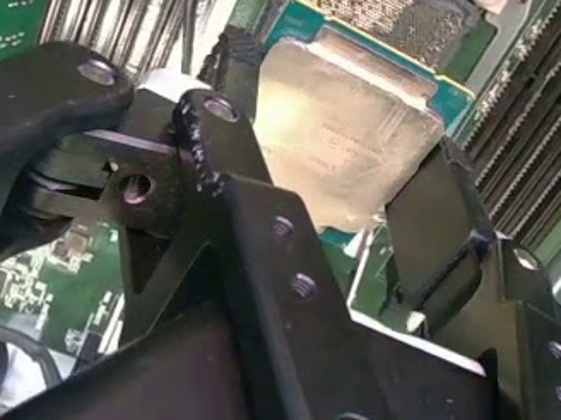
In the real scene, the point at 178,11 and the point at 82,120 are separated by 9.0 cm, point to point.
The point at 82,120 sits 9.6 cm from the camera.
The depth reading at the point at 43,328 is 24.3 cm.
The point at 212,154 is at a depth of 9.9 cm.
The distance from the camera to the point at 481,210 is 13.1 cm.
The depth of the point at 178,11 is 17.6 cm.
